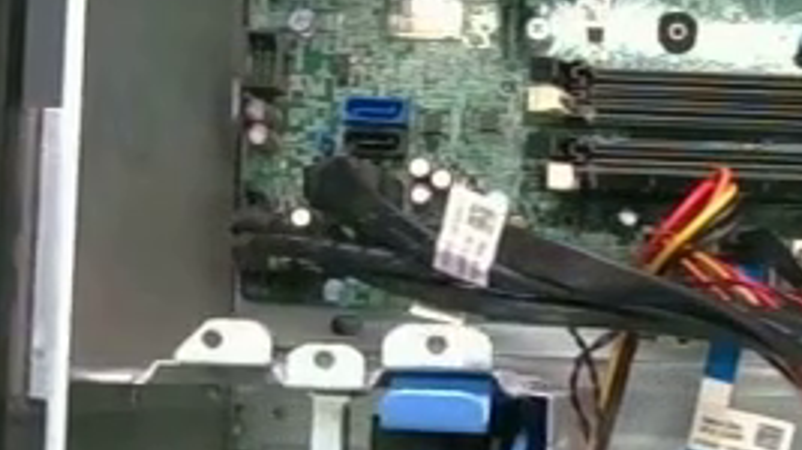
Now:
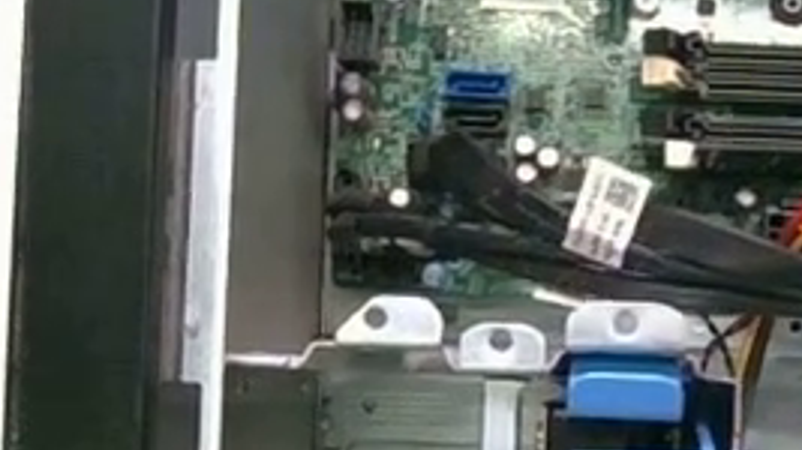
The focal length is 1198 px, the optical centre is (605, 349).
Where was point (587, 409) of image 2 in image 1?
[399, 422]
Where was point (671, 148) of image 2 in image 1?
[553, 171]
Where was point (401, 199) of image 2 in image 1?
[302, 218]
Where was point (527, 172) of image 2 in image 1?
[421, 193]
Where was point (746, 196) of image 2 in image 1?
[628, 216]
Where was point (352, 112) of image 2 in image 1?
[258, 136]
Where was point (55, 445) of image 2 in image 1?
out of view
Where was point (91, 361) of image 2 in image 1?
out of view
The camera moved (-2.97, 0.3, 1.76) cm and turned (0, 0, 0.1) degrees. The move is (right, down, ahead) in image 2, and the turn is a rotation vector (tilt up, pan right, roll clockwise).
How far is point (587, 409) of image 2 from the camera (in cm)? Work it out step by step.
Match in image 1: (399, 422)
Lens distortion: small
With the camera's turn undone = (399, 422) rotated by (0, 0, -0.1) degrees = (399, 422)
Shift in x = 399 - 587 = -188 px
Pixels from centre = 399 - 605 = -206 px
Depth = (focal length * move right - pixels from centre * move ahead) / shift = (1198 * (-2.97) - (-206) * 1.76) / (-188) = (-3558.06 - (-362.56)) / (-188) = -3195.5 / (-188) = 17.0 cm
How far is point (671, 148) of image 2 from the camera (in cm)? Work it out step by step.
Match in image 1: (553, 171)
Lens distortion: small
With the camera's turn undone = (553, 171) rotated by (0, 0, -0.1) degrees = (553, 171)
Shift in x = 553 - 671 = -118 px
Pixels from centre = 553 - 605 = -52 px
Depth = (focal length * move right - pixels from centre * move ahead) / shift = (1198 * (-2.97) - (-52) * 1.76) / (-118) = (-3558.06 - (-91.52)) / (-118) = -3466.54 / (-118) = 29.4 cm
